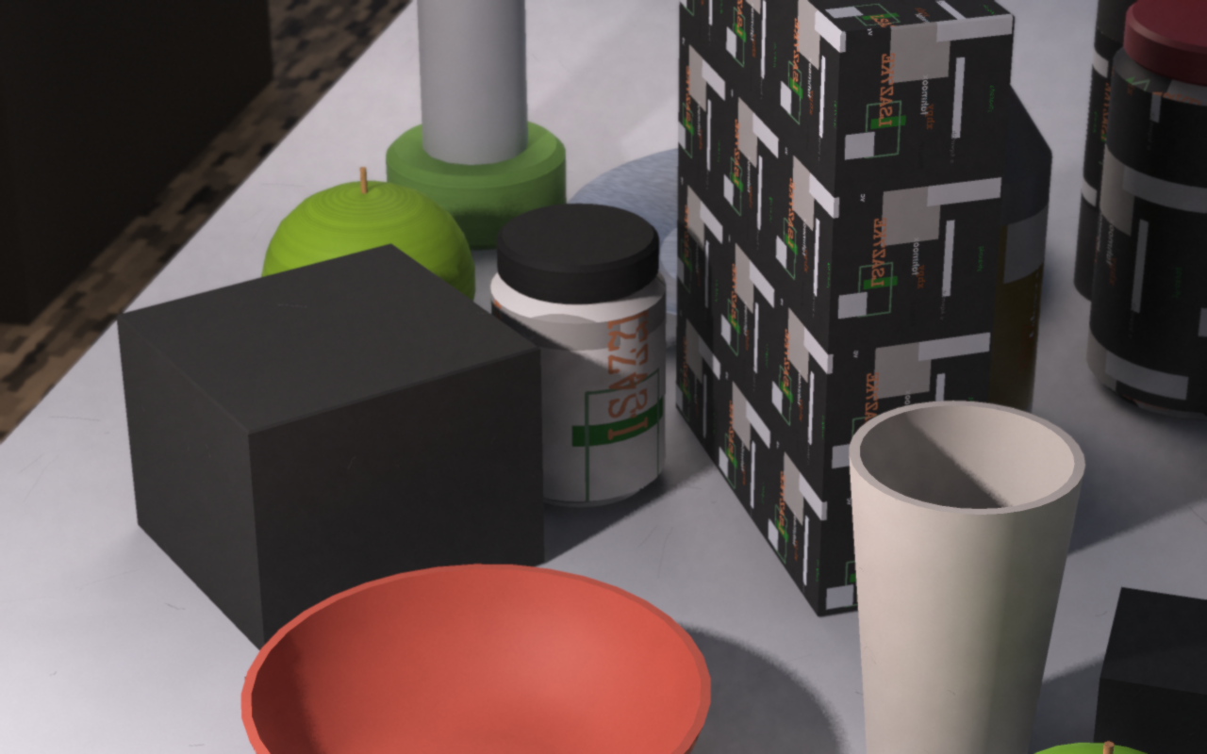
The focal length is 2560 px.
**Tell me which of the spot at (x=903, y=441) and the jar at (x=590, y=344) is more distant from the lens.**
jar at (x=590, y=344)

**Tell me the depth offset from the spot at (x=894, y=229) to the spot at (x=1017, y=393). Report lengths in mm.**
149

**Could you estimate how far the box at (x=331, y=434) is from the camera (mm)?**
812

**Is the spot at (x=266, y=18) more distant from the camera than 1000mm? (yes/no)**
Yes

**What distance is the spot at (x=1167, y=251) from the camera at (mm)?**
944

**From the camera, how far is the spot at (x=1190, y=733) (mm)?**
730

